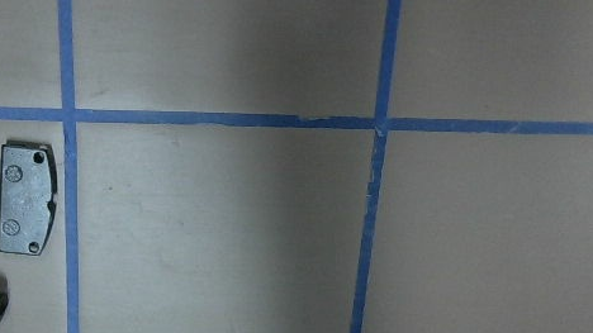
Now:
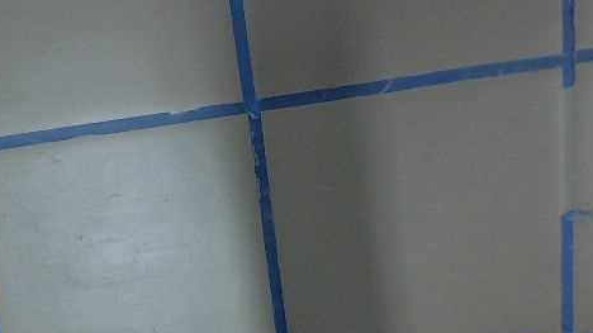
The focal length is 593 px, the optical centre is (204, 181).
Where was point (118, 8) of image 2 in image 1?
[273, 3]
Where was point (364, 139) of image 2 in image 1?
[478, 175]
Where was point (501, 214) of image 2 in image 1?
[586, 268]
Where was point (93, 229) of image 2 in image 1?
[195, 217]
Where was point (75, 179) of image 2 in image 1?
[189, 164]
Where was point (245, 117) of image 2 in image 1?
[371, 133]
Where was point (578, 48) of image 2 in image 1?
out of view
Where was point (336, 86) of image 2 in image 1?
[465, 120]
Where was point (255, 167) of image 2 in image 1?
[368, 184]
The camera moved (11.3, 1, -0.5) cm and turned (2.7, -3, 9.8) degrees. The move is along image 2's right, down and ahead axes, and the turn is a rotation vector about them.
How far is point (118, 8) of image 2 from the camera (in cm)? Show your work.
Match in image 1: (273, 3)
Lens distortion: small
Without the rotation = (273, 3) rotated by (-2.7, 3, -9.8) degrees = (275, 20)
Shift in x = 275 - 118 = 157 px
Pixels from centre = 275 - 204 = 71 px
Depth = (focal length * move right - pixels from centre * move ahead) / shift = (593 * 11.3 - 71 * (-0.5)) / 157 = (6700.9 - (-35.5)) / 157 = 6736.4 / 157 = 42.9 cm
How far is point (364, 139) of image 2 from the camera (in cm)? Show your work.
Match in image 1: (478, 175)
Lens distortion: small
Without the rotation = (478, 175) rotated by (-2.7, 3, -9.8) degrees = (513, 153)
Shift in x = 513 - 364 = 149 px
Pixels from centre = 513 - 204 = 309 px
Depth = (focal length * move right - pixels from centre * move ahead) / shift = (593 * 11.3 - 309 * (-0.5)) / 149 = (6700.9 - (-154.5)) / 149 = 6855.4 / 149 = 46.0 cm
